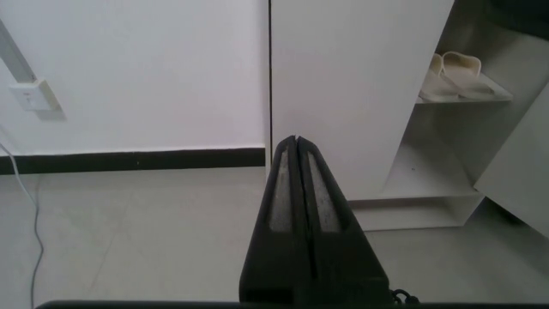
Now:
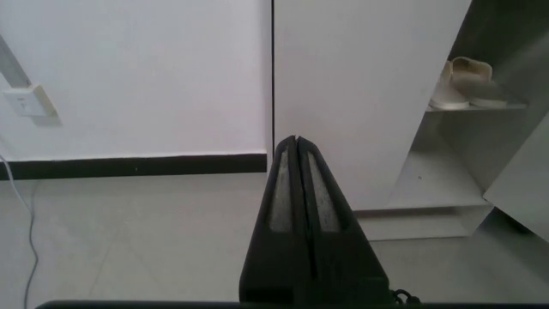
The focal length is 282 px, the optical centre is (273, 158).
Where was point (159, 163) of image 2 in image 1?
[160, 157]
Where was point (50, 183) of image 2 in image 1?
[53, 177]
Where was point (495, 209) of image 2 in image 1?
[486, 198]
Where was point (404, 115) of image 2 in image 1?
[395, 106]
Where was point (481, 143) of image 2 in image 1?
[472, 136]
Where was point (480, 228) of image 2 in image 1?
[472, 218]
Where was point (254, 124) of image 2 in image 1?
[252, 118]
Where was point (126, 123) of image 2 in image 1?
[128, 117]
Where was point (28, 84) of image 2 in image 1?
[34, 79]
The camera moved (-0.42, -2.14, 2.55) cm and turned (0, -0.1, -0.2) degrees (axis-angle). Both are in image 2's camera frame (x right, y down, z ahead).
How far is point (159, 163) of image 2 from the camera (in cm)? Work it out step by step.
Same point in image 1: (160, 157)
Lens distortion: small
With the camera's turn undone = (160, 157) rotated by (0, 0.1, 0.2) degrees = (161, 157)
Shift in y = 157 - 163 = -6 px, too small to triangulate
Depth: about 96.4 cm
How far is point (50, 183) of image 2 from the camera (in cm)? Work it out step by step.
Same point in image 1: (53, 177)
Lens distortion: small
With the camera's turn undone = (53, 177) rotated by (0, 0.1, 0.2) degrees = (54, 176)
Shift in y = 176 - 183 = -7 px, too small to triangulate
Depth: about 98.6 cm
